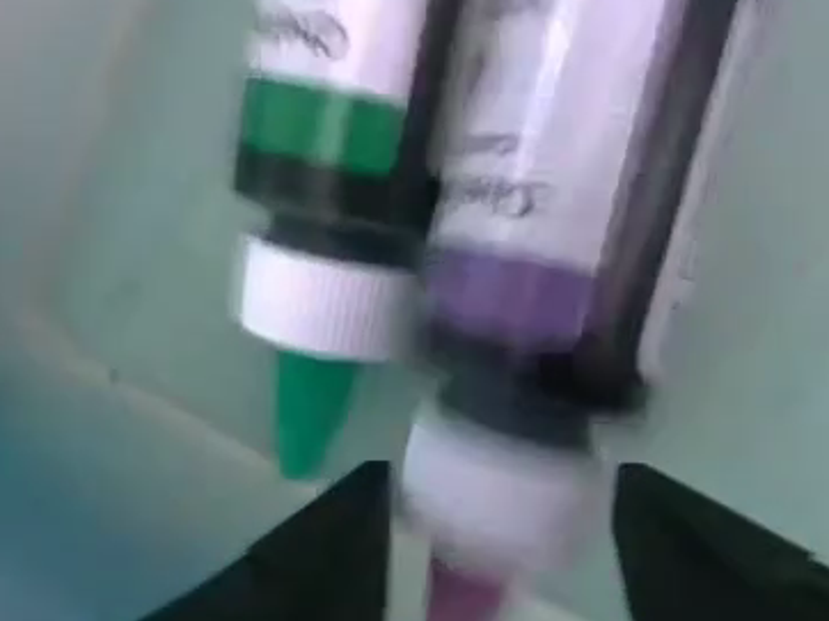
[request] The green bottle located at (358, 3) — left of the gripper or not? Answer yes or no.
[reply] Yes.
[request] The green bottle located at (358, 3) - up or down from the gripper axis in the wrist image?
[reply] Camera frame says up.
